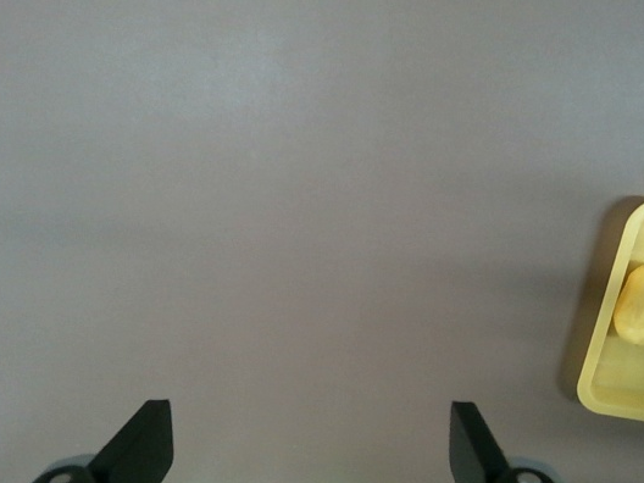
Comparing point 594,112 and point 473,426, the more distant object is point 594,112.
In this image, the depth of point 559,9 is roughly 46.5 cm.
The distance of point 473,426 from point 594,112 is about 46.6 cm.
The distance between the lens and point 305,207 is 55.4 cm.
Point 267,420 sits 62.8 cm from the camera.
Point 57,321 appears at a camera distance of 64.5 cm.
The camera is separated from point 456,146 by 51.1 cm.
